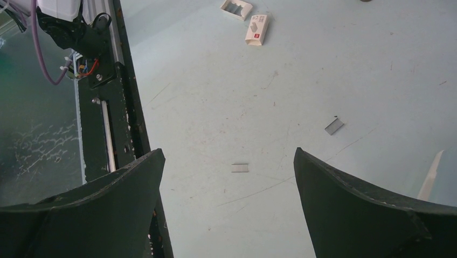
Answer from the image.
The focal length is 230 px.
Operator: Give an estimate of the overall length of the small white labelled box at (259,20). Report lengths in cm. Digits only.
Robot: 5.8
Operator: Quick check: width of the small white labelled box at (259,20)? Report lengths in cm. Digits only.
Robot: 3.3
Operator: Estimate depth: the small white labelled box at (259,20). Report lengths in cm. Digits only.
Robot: 42.4
